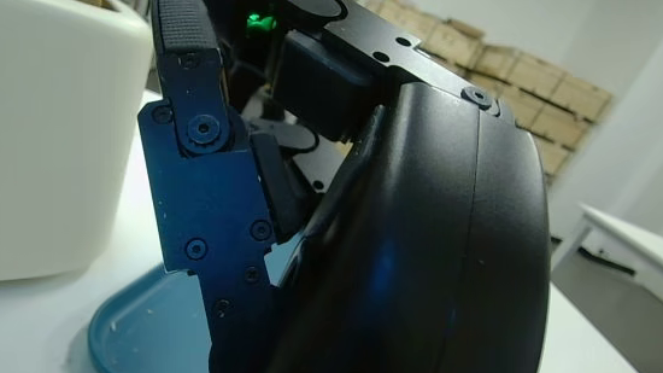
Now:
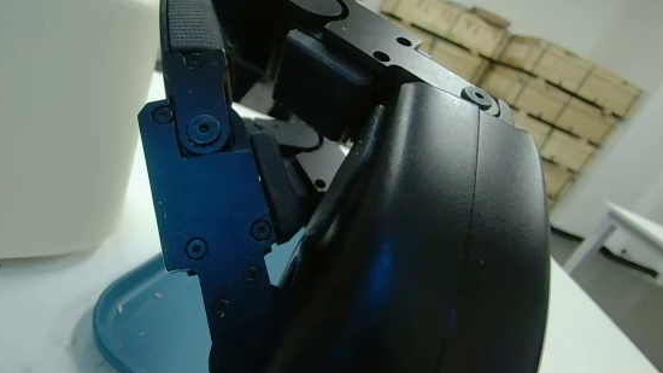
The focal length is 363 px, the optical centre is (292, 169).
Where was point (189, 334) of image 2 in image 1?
[182, 349]
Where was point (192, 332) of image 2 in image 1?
[184, 346]
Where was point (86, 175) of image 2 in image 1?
[78, 196]
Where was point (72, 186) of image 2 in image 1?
[65, 207]
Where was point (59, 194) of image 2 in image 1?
[52, 216]
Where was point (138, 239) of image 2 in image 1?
[128, 257]
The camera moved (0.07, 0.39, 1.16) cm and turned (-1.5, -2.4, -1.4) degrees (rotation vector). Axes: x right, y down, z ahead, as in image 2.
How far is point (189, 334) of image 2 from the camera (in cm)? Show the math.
In image 1: (182, 349)
Lens distortion: small
With the camera's turn undone = (182, 349) rotated by (1.5, 2.4, 1.4) degrees = (196, 333)
Disparity in x = 196 - 189 = 7 px, too small to triangulate
Depth by eye: about 21.7 cm
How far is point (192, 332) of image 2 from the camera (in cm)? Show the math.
In image 1: (184, 346)
Lens distortion: small
With the camera's turn undone = (184, 346) rotated by (1.5, 2.4, 1.4) degrees = (197, 330)
Disparity in x = 197 - 192 = 5 px, too small to triangulate
Depth by eye: about 22.0 cm
